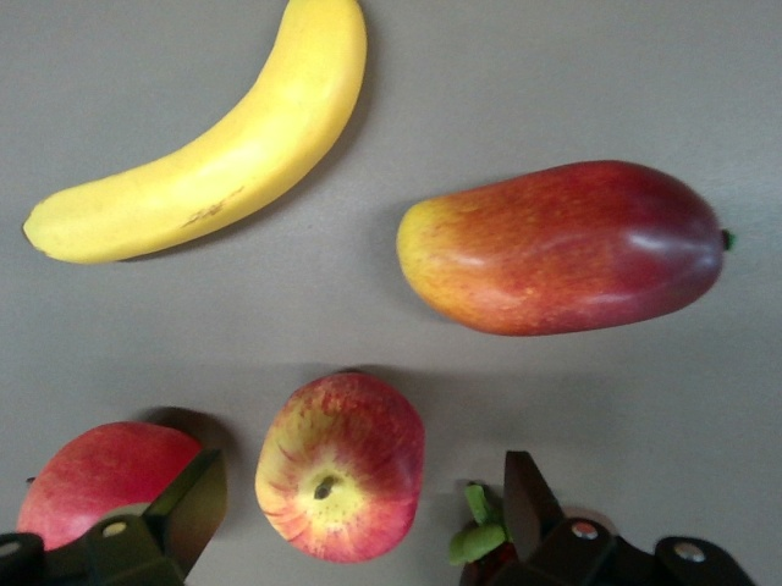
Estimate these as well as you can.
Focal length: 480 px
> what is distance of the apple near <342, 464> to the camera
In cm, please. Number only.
17.8
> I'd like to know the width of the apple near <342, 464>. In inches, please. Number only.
2.5
